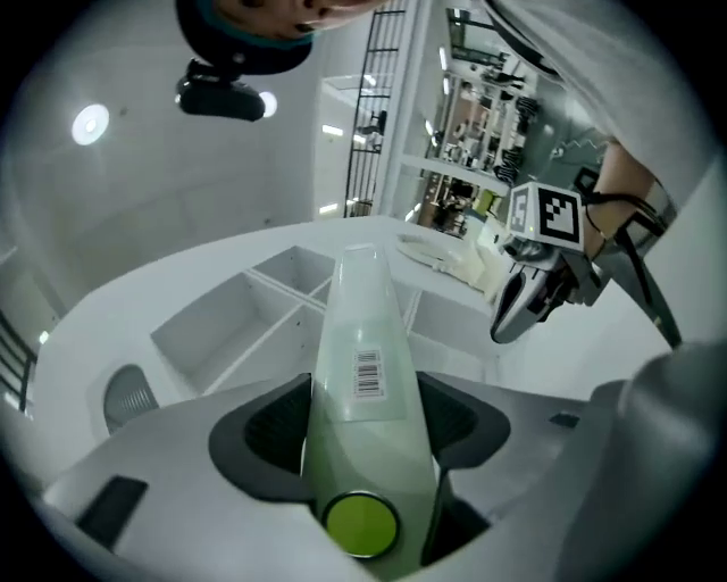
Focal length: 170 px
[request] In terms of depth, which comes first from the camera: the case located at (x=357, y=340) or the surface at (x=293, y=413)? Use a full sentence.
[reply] Between the case located at (x=357, y=340) and the surface at (x=293, y=413), the one that comes first in depth is the surface at (x=293, y=413).
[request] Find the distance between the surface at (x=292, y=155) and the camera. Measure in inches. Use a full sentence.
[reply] Measured from the camera, the surface at (x=292, y=155) is 146 inches away.
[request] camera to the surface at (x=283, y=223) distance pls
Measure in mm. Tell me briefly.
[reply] The depth of the surface at (x=283, y=223) is 5132 millimetres.
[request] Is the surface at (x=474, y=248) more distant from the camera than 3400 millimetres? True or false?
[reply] False.
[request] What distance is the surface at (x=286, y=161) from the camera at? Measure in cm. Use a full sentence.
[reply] The range from the camera to the surface at (x=286, y=161) is 383 centimetres.
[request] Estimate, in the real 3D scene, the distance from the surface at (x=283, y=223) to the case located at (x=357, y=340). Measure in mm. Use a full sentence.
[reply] A string stretched from the surface at (x=283, y=223) to the case located at (x=357, y=340) would measure 6066 millimetres.
